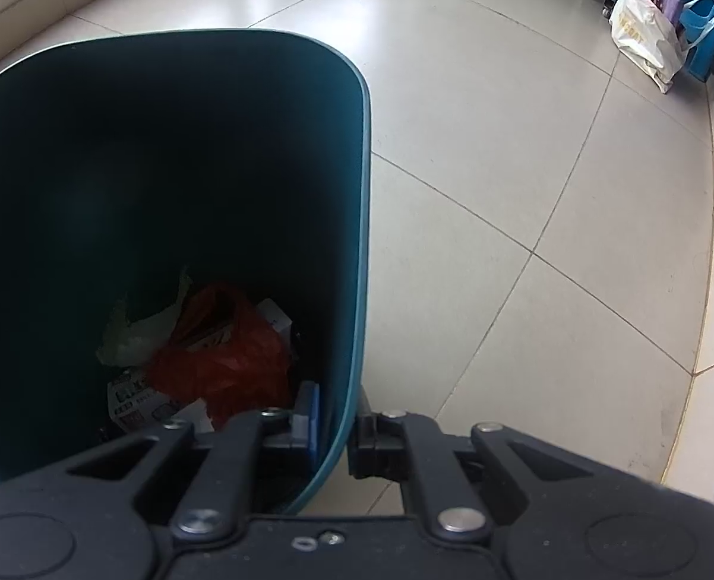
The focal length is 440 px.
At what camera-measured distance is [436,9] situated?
725 millimetres

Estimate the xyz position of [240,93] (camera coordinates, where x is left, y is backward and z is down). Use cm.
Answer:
(5.4, -18.7, -9.2)

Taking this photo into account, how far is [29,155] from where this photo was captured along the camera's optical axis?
172mm

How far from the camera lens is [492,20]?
0.732 metres

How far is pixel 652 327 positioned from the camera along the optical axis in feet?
1.482

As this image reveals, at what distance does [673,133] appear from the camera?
658 millimetres

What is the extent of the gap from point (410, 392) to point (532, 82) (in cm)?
56.7

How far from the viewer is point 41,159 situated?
0.179m

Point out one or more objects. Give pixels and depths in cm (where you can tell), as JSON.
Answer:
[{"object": "white shopping bag", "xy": [640, 31], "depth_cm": 68.4}, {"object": "red plastic bag", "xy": [223, 367], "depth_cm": 29.9}, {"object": "teal waste bin", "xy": [355, 217]}]

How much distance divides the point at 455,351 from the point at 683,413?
31.0 cm

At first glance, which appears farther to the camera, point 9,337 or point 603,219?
point 603,219

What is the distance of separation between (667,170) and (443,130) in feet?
1.381

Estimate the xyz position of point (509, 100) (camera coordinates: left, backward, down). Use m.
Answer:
(-0.238, -0.608, -0.294)

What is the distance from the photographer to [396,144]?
0.531 metres

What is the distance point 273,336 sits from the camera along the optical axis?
0.313 meters

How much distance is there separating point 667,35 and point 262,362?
3.284 ft

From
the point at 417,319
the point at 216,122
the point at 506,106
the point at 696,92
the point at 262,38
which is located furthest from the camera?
the point at 696,92

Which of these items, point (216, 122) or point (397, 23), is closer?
point (216, 122)
